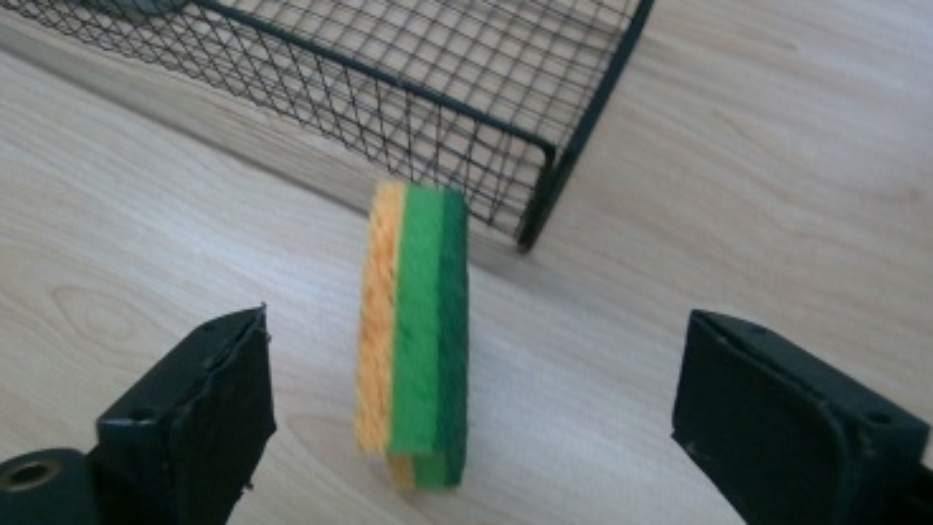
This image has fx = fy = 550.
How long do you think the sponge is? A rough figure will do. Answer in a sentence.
It comes to about 4 inches.
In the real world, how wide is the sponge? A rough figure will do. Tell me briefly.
The sponge: about 1 inch.
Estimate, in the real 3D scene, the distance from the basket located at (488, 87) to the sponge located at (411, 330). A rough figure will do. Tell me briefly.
Just about 7 inches.
